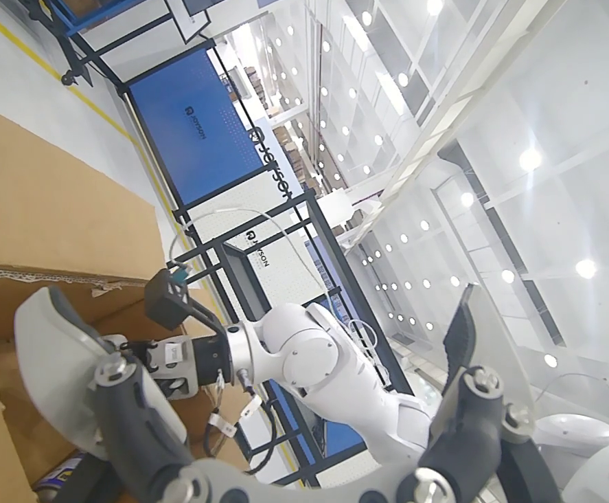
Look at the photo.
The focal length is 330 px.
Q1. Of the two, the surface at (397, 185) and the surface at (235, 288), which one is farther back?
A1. the surface at (397, 185)

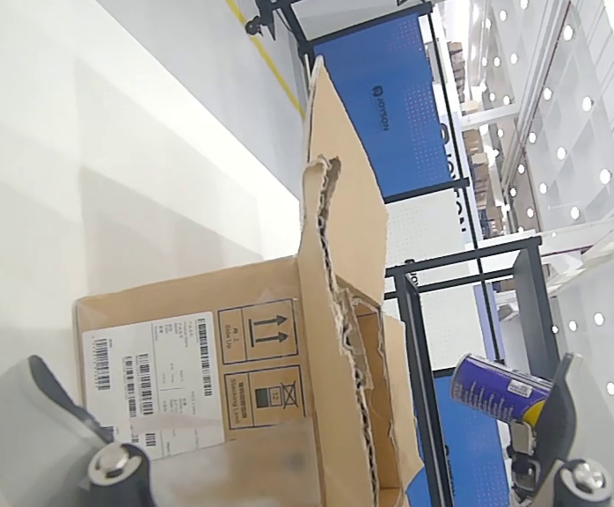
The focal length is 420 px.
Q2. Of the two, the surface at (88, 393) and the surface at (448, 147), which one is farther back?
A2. the surface at (448, 147)

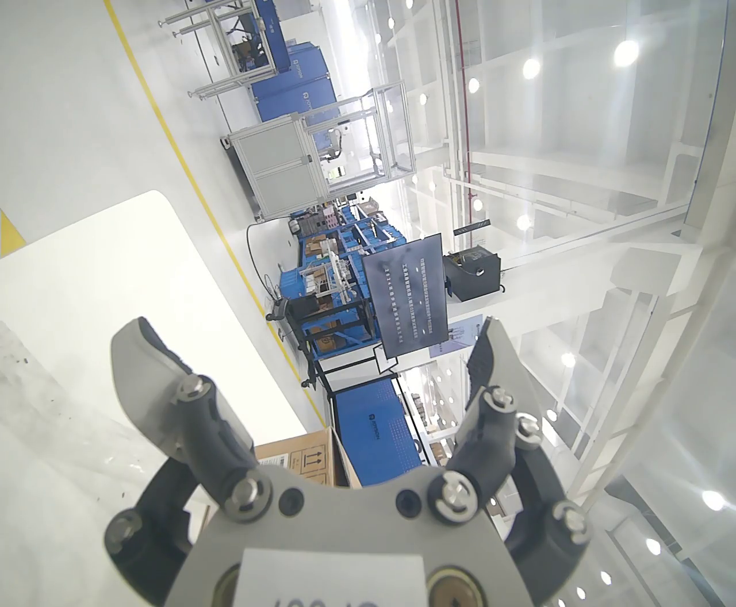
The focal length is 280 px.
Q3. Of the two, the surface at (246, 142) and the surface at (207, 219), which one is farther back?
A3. the surface at (246, 142)

